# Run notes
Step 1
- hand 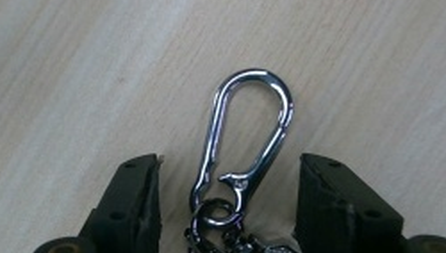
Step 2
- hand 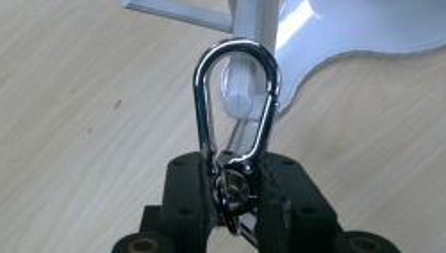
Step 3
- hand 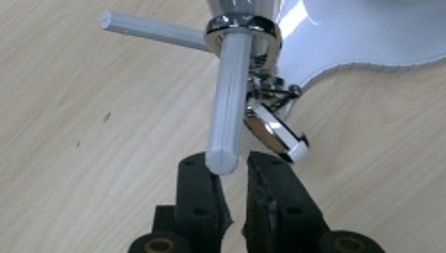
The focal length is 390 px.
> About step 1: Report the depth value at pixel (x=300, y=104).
11.3 cm
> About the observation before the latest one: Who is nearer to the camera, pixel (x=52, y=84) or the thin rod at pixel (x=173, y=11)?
The thin rod at pixel (x=173, y=11)
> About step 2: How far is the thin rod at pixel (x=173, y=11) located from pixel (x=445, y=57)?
23.5 cm
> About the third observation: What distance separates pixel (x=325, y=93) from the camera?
30.1 cm
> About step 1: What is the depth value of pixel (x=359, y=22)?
11.5 cm
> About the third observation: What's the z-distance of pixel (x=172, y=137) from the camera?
31.0 cm
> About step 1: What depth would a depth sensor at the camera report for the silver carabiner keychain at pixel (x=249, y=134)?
11.3 cm
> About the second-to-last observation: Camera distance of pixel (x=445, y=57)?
30.7 cm
